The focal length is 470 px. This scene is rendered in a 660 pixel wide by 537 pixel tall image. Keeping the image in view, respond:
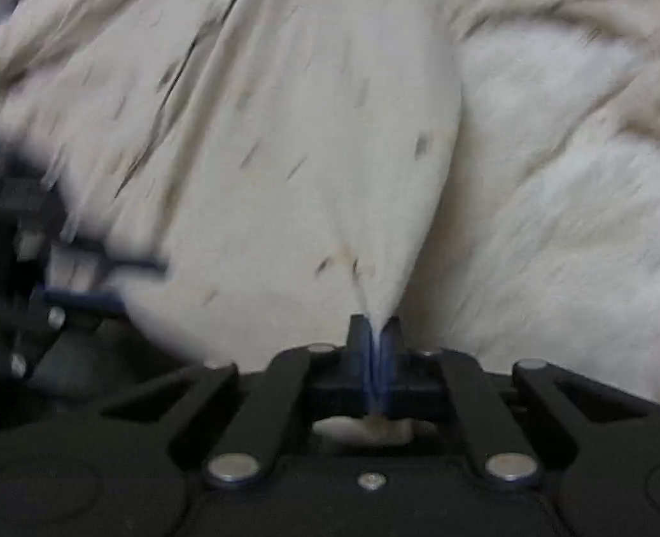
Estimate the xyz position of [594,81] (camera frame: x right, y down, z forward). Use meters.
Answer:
(0.159, -0.112, 0.238)

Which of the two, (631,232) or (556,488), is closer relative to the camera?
(556,488)

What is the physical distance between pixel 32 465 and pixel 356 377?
0.064 metres

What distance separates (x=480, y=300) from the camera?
21.8 cm

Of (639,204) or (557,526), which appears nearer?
(557,526)

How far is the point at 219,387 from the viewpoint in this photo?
0.271ft

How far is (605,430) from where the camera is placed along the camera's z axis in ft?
0.203

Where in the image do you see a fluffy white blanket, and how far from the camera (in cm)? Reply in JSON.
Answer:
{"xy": [650, 260], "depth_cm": 18.5}

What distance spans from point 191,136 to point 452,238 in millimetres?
185

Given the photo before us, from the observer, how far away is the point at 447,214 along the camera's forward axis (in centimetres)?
23.8

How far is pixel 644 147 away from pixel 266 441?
239 millimetres

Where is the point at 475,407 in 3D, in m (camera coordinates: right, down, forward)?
(0.023, 0.023, 0.073)

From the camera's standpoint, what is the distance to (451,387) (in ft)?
0.265

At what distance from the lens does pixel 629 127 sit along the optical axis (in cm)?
21.6

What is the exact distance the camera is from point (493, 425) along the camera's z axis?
6.7cm

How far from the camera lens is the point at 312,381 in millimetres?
92

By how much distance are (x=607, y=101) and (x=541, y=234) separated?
103 mm

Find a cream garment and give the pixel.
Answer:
[300,132]
